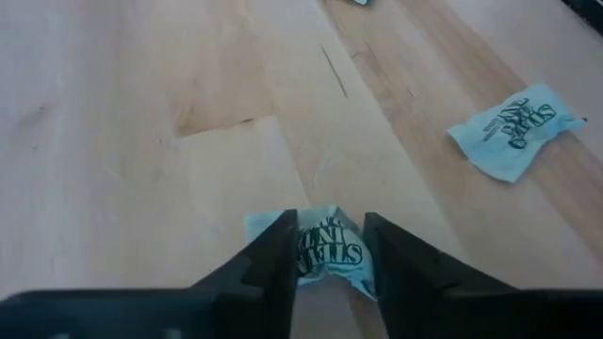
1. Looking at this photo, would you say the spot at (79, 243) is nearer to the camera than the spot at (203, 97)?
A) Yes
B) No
A
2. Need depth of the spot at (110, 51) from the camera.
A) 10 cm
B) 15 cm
B
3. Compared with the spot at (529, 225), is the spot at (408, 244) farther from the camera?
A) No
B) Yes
A
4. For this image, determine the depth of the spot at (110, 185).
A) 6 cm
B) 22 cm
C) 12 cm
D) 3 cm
C
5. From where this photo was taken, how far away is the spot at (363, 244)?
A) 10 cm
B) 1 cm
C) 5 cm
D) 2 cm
A
